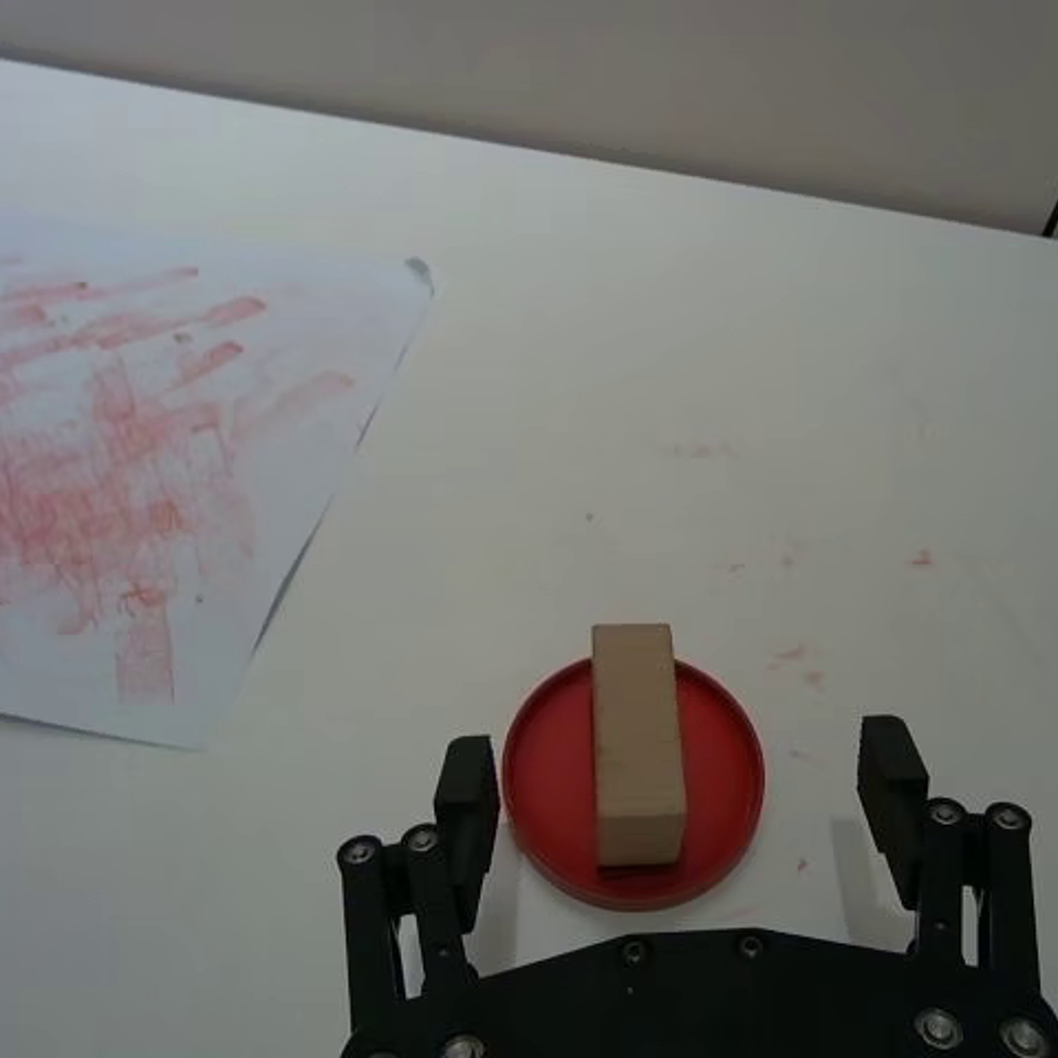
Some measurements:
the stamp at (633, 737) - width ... 1.8 cm
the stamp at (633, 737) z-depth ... 18.4 cm
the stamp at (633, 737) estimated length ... 5.3 cm
